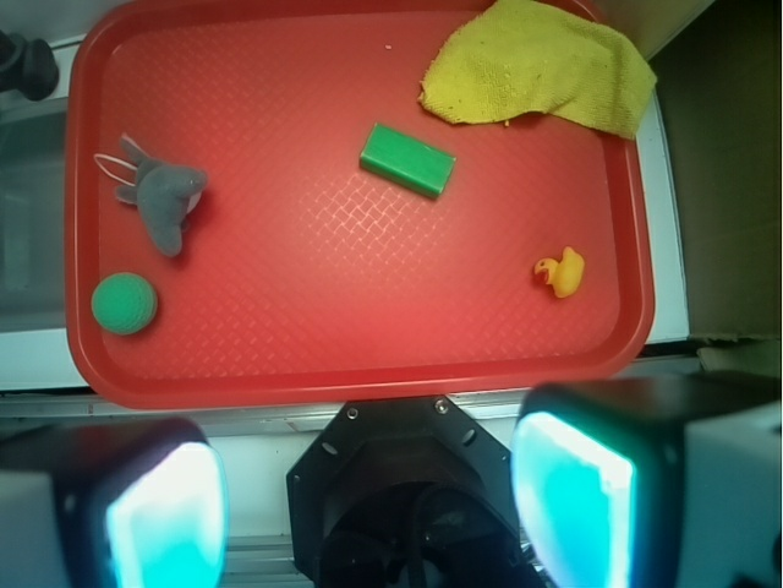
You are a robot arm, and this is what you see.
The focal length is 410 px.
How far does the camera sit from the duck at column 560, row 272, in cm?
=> about 26.2 centimeters
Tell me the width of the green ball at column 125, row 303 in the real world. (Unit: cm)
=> about 3.9 centimeters
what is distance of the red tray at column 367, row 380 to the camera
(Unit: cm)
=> about 26.6 centimeters
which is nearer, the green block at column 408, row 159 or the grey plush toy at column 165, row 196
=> the grey plush toy
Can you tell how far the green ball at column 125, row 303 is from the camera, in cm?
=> about 25.1 centimeters
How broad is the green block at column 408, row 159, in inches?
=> about 1.2 inches
